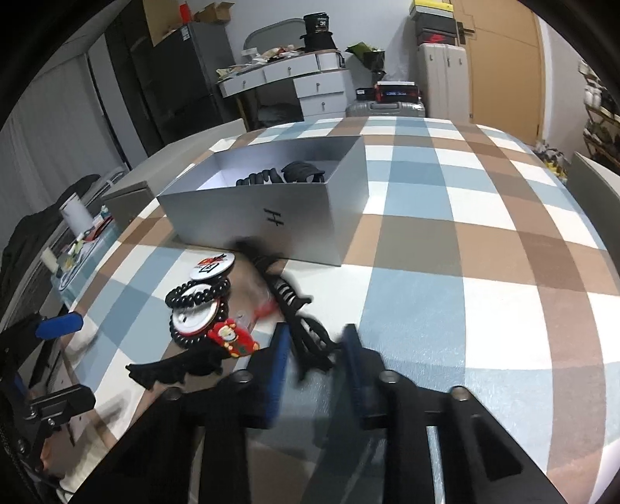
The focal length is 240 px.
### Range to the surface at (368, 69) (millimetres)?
1337mm

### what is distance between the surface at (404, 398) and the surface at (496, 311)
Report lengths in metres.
0.097m

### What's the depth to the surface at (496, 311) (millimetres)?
115mm

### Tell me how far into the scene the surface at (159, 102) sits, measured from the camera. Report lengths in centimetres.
150.4cm

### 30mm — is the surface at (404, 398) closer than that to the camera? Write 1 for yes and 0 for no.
0

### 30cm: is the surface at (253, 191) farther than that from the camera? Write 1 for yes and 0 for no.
0

